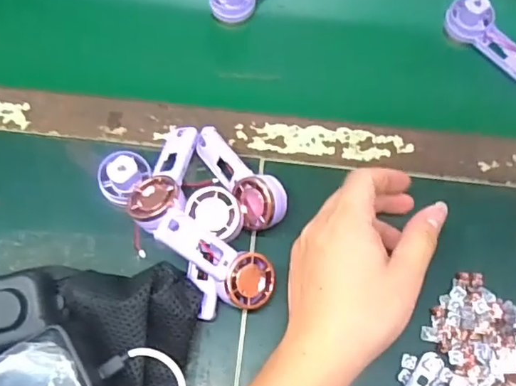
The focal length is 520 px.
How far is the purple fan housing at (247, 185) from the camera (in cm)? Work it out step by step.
Opposite edges: (206, 126), (272, 227)
True size ≈ 9.3 cm
Apparent size = √((272 − 206)² + (227 − 126)²) = 121 px
Distance = focal length × true size ÷ apparent size = 520 × 9.3 ÷ 121 = 40.0 cm
